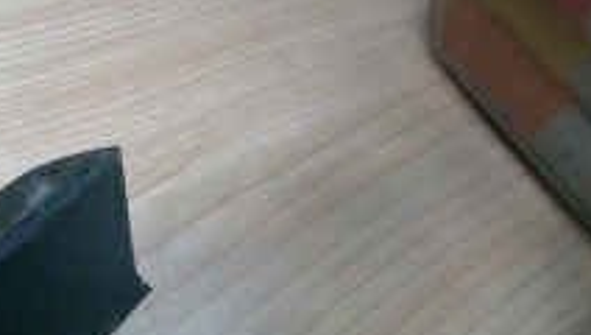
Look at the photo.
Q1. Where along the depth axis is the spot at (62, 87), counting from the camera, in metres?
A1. 0.159

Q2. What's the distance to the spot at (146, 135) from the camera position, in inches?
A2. 6.0

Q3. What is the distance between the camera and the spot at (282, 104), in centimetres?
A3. 16.0

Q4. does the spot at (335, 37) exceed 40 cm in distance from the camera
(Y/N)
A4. N

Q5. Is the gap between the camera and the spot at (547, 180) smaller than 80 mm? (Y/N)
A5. N

